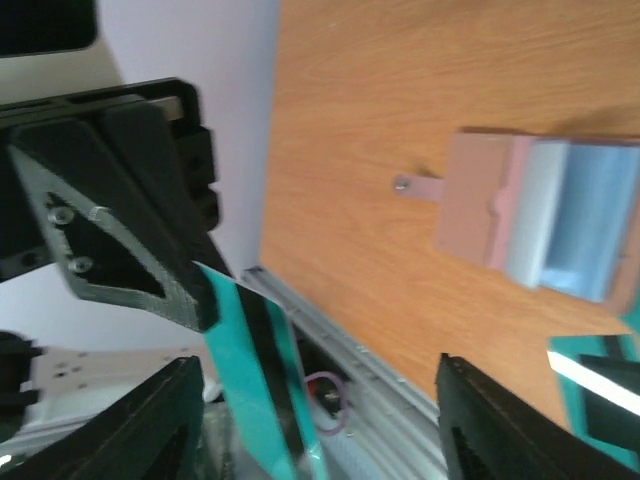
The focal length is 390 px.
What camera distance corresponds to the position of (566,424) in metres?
0.27

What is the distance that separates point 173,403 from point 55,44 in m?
0.12

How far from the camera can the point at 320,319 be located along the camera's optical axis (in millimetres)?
569

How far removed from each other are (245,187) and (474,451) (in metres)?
0.76

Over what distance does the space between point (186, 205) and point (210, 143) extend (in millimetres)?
76

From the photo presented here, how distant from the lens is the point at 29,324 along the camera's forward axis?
67.1 centimetres

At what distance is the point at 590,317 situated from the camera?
0.25 metres

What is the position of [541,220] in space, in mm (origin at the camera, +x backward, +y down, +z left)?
(-256, -11, -147)

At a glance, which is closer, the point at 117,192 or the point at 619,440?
the point at 117,192

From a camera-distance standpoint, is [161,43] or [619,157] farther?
[161,43]

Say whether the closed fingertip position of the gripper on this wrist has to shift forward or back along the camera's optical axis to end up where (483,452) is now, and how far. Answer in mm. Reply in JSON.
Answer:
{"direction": "back", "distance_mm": 19}

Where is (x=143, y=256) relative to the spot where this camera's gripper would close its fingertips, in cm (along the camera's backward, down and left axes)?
(-1.0, -2.9, 4.7)

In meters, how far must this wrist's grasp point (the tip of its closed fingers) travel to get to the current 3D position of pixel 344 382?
0.44

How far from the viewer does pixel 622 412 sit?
9.37 inches

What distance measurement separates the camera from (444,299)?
0.36 meters

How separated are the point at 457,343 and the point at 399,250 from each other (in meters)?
0.11

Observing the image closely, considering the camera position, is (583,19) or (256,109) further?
(256,109)

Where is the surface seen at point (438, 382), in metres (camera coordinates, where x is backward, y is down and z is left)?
(-0.103, 0.038, -0.032)

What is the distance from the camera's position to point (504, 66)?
30.6cm

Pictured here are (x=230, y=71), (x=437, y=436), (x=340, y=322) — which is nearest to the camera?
(x=437, y=436)

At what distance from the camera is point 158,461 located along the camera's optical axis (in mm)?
79

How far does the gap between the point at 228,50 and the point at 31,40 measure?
0.67 metres

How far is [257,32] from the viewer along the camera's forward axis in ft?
2.43

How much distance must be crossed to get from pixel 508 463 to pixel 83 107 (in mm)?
151

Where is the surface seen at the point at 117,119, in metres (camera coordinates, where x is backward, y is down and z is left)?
(-0.126, -0.038, 0.064)

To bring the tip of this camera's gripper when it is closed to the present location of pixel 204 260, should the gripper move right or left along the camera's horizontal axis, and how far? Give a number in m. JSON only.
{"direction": "left", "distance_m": 0.031}

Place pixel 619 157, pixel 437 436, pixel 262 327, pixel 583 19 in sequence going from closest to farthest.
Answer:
pixel 262 327, pixel 619 157, pixel 583 19, pixel 437 436
